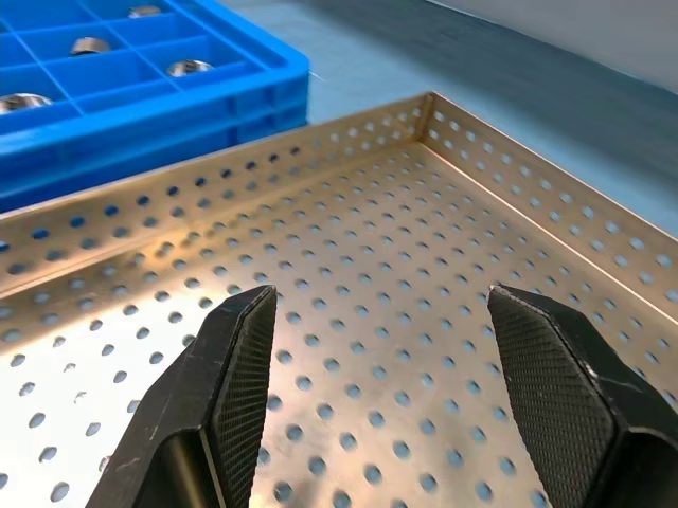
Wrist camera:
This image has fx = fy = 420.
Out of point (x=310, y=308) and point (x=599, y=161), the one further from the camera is point (x=599, y=161).
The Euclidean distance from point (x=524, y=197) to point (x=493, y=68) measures 22 cm.
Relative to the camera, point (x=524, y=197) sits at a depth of 27 cm.
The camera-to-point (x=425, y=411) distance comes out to 18 cm.
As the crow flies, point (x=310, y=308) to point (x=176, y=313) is 6 cm.
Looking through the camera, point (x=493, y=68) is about 43 cm away.
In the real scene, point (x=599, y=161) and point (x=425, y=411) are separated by 26 cm, point to point.
